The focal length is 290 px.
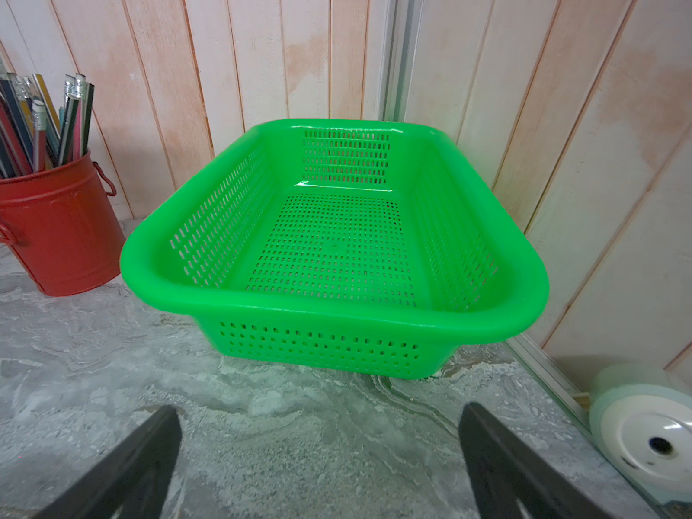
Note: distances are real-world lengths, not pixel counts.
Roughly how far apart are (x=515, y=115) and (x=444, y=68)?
0.129 meters

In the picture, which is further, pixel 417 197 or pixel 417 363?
pixel 417 197

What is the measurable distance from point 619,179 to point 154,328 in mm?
403

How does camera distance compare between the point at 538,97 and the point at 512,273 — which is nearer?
the point at 512,273

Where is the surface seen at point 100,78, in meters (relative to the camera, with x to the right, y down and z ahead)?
(-0.312, -0.214, 0.338)

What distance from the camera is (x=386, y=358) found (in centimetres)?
20.3

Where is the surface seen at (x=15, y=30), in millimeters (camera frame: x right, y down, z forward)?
(-375, -242, 292)

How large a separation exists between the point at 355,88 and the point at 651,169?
35.9 cm

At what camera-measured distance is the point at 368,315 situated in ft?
0.500

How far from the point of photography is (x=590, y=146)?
256 mm

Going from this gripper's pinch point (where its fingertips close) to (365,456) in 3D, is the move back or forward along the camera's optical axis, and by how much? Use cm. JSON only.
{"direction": "forward", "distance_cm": 9.2}

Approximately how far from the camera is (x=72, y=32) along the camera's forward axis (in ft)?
1.015

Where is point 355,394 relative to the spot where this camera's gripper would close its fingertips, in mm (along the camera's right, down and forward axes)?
(14, 44, 123)

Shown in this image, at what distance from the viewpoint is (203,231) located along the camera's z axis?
0.817 feet

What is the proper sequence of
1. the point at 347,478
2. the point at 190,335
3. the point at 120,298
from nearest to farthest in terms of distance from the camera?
1. the point at 347,478
2. the point at 190,335
3. the point at 120,298

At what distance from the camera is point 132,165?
1.296 feet

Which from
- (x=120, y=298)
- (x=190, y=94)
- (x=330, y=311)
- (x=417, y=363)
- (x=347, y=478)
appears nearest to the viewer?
(x=330, y=311)

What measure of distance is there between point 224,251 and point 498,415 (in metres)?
0.262

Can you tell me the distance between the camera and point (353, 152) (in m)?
0.447

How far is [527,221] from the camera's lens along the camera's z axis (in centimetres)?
31.7

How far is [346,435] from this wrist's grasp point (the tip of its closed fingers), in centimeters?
11.8

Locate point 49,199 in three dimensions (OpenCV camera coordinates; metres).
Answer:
(-0.261, -0.049, 0.232)

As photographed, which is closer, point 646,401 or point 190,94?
point 646,401

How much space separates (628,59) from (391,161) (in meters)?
0.261

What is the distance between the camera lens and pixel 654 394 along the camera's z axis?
186 mm

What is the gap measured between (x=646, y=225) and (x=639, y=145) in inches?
2.15

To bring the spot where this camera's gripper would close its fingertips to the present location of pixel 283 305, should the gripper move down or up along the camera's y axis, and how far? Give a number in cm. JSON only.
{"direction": "up", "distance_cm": 2.7}
